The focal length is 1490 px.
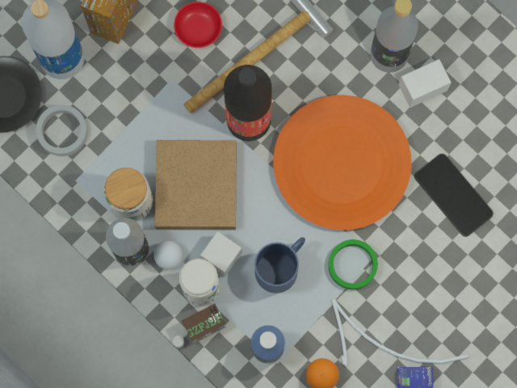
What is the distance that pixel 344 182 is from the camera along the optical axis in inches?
114.26

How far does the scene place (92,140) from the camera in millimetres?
2925

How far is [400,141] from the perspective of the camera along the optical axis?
290.3 cm

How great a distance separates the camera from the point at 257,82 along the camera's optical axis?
8.709ft

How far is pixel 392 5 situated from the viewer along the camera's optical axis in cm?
297.8

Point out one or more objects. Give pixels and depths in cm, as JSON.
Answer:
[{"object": "phone", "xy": [453, 195], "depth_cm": 289.3}, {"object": "bottle", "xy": [248, 102], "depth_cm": 267.6}]

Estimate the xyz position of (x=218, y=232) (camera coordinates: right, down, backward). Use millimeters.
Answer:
(-76, 73, -2829)

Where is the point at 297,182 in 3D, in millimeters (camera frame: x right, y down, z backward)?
(76, -23, -2897)

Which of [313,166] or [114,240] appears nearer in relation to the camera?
[114,240]

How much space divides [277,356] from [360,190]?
0.38m

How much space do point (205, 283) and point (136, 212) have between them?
20.5 cm

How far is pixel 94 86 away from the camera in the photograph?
9.666ft

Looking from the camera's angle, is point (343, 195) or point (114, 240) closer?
point (114, 240)

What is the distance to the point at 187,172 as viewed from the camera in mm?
2874

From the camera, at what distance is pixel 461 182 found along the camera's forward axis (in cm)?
289.8

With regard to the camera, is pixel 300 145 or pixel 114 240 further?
pixel 300 145

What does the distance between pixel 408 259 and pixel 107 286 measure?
100.8 cm

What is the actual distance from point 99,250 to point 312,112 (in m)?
0.49
